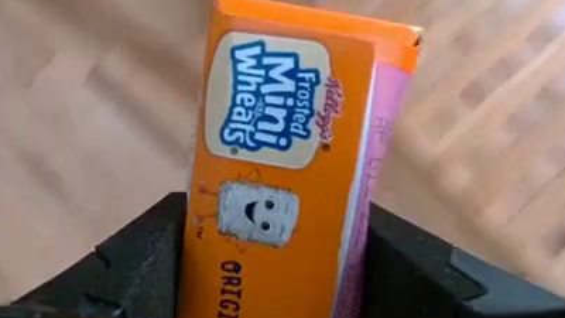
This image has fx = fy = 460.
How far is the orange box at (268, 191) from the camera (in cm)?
8.3
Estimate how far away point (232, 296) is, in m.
0.086
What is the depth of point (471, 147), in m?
0.415
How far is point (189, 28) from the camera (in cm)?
48.2
